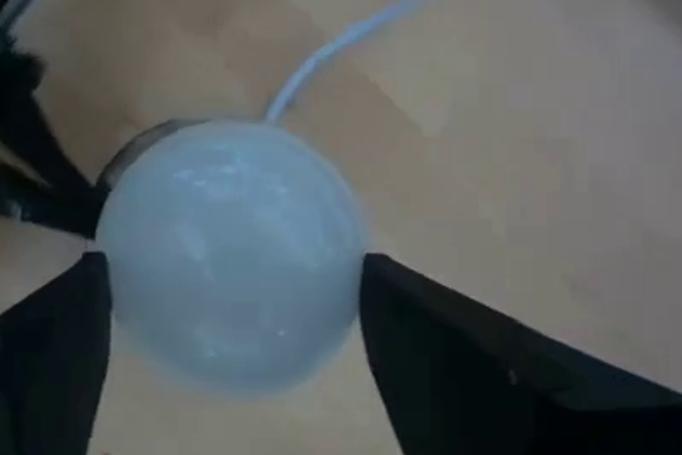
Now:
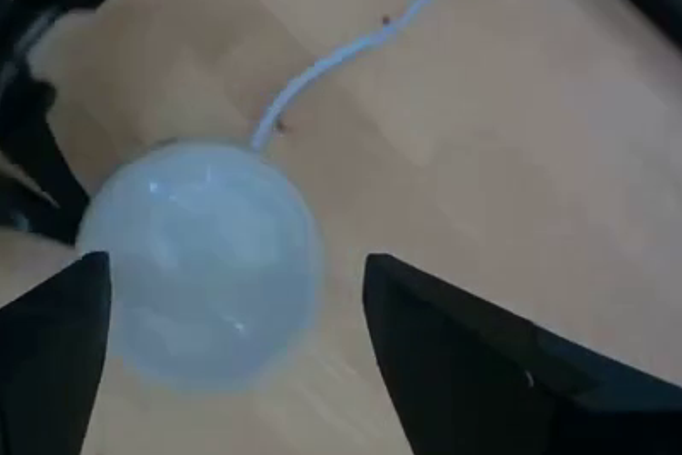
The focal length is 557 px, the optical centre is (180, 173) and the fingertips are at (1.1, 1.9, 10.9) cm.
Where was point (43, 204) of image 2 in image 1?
[36, 189]
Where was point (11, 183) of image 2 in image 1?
[2, 169]
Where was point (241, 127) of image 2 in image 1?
[250, 105]
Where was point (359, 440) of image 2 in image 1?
[379, 443]
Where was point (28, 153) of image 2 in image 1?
[12, 140]
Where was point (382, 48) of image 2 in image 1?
[395, 21]
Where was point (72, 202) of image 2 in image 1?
[71, 189]
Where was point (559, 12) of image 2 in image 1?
out of view
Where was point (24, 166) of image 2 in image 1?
[14, 149]
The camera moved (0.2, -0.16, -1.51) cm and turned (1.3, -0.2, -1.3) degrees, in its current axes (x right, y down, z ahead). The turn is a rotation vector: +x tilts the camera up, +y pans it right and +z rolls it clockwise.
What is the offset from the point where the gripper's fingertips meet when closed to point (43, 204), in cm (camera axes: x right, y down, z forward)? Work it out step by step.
Same point in image 1: (36, 189)
Lens distortion: small
Without the rotation = (36, 189) rotated by (-1.3, 0.2, 1.3) degrees = (37, 198)
Shift in x = 37 - 43 = -6 px, too small to triangulate
Depth by eye: about 21.1 cm
Right of the camera = (x - centre x) * depth / focal length = (43 - 180) * 21.1 / 557 = -5.2 cm
Down from the camera = (y - centre y) * depth / focal length = (204 - 173) * 21.1 / 557 = 1.2 cm
From the fingertips = (right, down, depth) - fingertips = (-5.2, 1.2, 21.1) - (1.1, 1.9, 10.9) = (-6.3, -0.7, 10.2) cm
Would the fingertips close on that exact spot? no
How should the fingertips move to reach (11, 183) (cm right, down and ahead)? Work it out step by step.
Same point in image 1: (2, 169)
Lens distortion: small
Without the rotation = (2, 169) rotated by (-1.3, 0.2, 1.3) degrees = (4, 178)
Shift in x = 4 - 11 = -7 px, too small to triangulate
Depth by eye: about 20.6 cm
Right of the camera = (x - centre x) * depth / focal length = (11 - 180) * 20.6 / 557 = -6.3 cm
Down from the camera = (y - centre y) * depth / focal length = (183 - 173) * 20.6 / 557 = 0.4 cm
From the fingertips = (right, down, depth) - fingertips = (-6.3, 0.4, 20.6) - (1.1, 1.9, 10.9) = (-7.4, -1.5, 9.7) cm
Would the fingertips close on that exact spot? no
